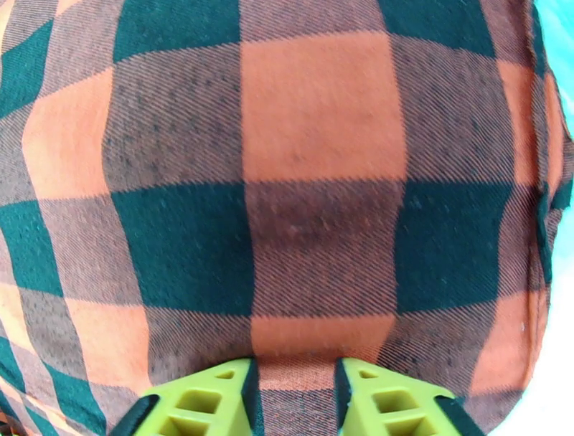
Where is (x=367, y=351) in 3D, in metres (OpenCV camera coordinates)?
(0.023, 0.042, 0.089)

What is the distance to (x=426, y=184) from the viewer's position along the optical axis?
7.9 centimetres

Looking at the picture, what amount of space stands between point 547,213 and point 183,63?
0.126 m

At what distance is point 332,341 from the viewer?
0.288ft

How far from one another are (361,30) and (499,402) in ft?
0.511

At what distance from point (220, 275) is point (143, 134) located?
48mm

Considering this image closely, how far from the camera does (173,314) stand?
87 mm

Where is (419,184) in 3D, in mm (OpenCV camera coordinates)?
(35, -10, 80)

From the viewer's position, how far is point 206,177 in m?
0.080

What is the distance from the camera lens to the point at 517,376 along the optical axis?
0.288ft

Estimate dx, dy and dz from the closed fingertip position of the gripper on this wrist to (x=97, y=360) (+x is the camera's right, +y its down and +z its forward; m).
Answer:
(-0.084, 0.009, 0.003)

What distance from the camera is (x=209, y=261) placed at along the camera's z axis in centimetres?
8.3

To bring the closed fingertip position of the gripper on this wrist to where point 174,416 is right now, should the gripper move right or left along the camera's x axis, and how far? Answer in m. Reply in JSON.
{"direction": "left", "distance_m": 0.031}

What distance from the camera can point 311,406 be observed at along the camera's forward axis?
9.2cm

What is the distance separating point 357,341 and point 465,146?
0.222ft

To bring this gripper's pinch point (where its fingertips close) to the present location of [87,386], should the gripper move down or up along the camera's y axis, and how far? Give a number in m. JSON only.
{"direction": "down", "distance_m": 0.030}

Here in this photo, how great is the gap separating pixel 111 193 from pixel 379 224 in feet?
0.266

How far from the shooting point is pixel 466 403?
0.090 meters

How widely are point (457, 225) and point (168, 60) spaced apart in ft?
0.328

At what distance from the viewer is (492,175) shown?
7.5 centimetres

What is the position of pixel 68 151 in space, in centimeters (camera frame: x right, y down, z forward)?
(-8.0, -2.4, 8.1)

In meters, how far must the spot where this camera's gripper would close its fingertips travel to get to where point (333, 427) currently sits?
0.034
